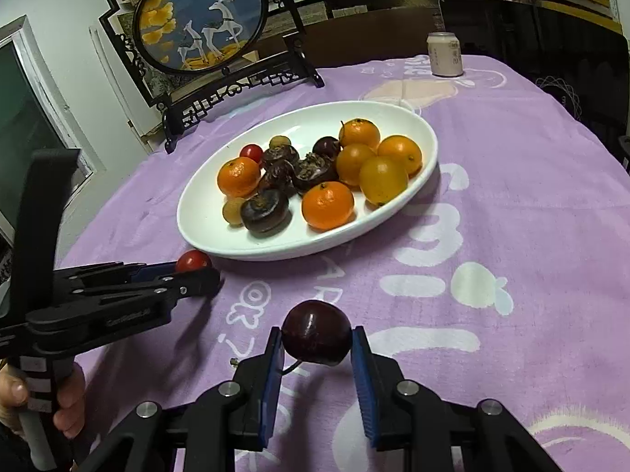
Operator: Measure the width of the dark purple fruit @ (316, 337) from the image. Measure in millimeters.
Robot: about 30 mm
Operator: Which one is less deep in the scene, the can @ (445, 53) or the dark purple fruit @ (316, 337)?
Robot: the dark purple fruit
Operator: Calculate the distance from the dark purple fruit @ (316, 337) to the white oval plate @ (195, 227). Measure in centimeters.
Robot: about 18.4 cm
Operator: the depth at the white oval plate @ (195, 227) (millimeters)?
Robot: about 239 mm
